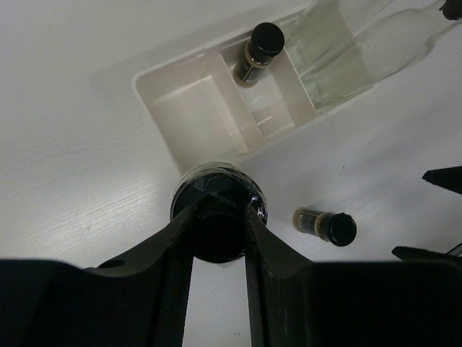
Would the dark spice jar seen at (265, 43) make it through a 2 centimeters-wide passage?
no
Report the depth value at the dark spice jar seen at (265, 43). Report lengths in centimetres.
32.7
